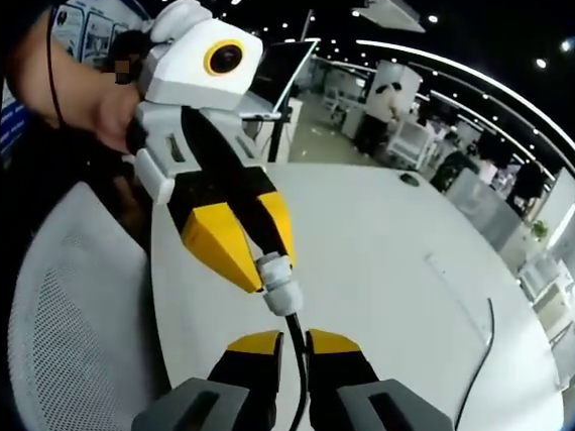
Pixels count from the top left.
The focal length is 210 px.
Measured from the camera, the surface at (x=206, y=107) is 13.2 centimeters away.
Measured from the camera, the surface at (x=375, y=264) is 39.5 centimeters away.
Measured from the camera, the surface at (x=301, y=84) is 470.9 centimeters away.
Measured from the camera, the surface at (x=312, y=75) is 461.6 centimeters away.
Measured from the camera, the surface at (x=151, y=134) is 9.4 centimeters away.
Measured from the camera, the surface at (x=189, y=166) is 10.1 centimeters away.
